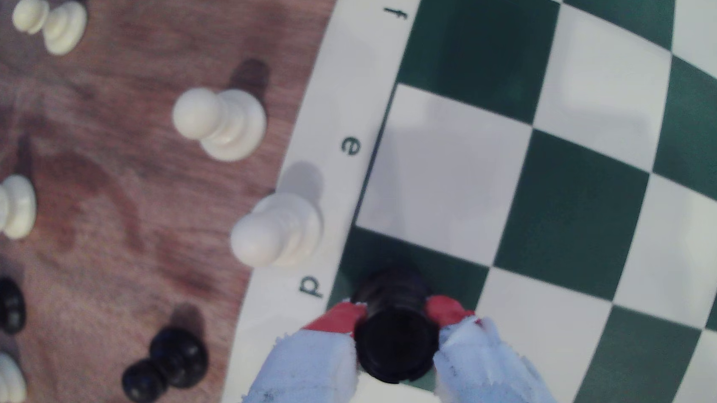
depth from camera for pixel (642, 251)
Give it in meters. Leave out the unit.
0.124
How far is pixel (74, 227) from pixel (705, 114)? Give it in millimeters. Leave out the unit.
197
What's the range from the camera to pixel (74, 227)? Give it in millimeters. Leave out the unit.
143
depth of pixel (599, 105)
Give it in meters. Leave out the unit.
0.125
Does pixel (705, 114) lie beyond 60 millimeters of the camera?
yes
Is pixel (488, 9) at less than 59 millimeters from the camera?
no
